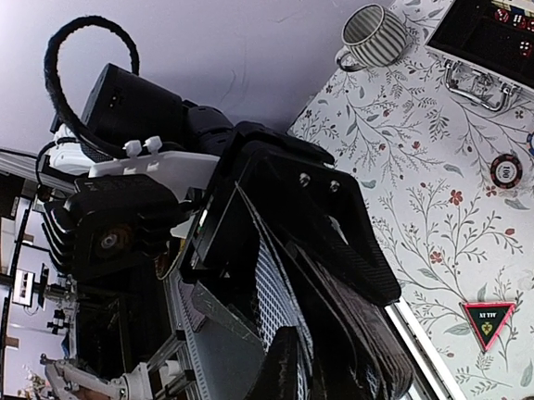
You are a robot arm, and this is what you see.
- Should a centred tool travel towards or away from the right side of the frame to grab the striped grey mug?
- towards
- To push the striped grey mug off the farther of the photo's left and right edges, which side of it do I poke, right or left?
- right
